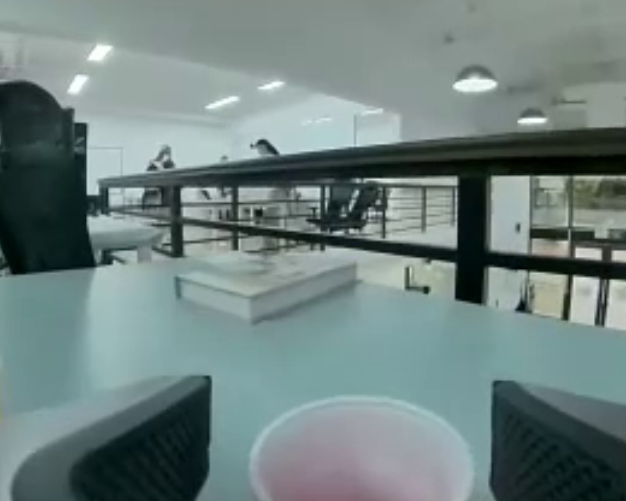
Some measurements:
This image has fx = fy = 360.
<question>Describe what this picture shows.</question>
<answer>A cup sits between two dark gripper fingers in front of a light blue table with a thick book on it, with a black railing and a bright office space beyond.</answer>
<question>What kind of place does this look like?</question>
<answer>An office with an upper level</answer>
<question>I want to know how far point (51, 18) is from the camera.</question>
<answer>2.25 meters</answer>
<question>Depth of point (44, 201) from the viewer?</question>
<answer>0.69 meters</answer>
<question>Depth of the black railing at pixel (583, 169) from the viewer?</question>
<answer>0.52 meters</answer>
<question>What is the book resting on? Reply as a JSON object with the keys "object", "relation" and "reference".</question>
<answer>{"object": "book", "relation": "on", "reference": "table"}</answer>
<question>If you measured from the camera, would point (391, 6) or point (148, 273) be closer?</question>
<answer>point (148, 273)</answer>
